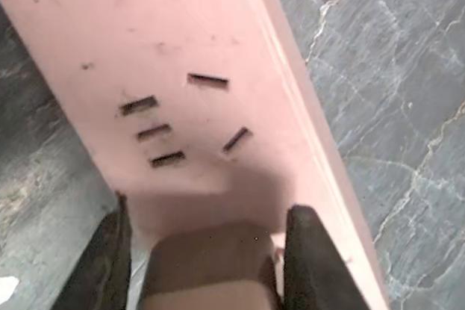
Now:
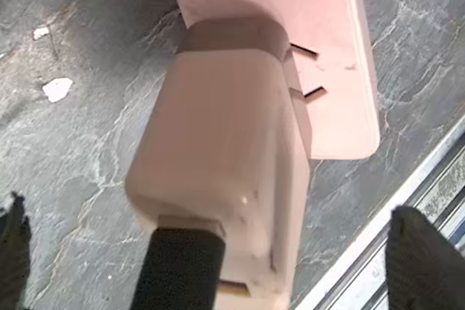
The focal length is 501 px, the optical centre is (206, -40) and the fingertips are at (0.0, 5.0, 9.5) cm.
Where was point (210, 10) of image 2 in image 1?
[172, 225]
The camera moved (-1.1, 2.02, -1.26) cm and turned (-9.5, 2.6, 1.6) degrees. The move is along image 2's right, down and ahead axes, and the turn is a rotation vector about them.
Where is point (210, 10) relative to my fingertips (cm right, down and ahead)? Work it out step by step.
In image 1: (172, 225)
Lens distortion: small, but non-square pixels can throw off triangulation
Estimated depth ≈ 12.4 cm
Right of the camera = (x − centre x) × depth / focal length = (210 − 206) × 12.4 / 501 = 0.1 cm
Down from the camera = (y − centre y) × depth / focal length = (10 − (-40)) × 12.4 / 501 = 1.2 cm
Offset = (right, down, depth) − fingertips = (0.1, 1.2, 12.4) − (0.0, 5.0, 9.5) = (0.1, -3.8, 2.9) cm
Would the fingertips close on that exact spot? no
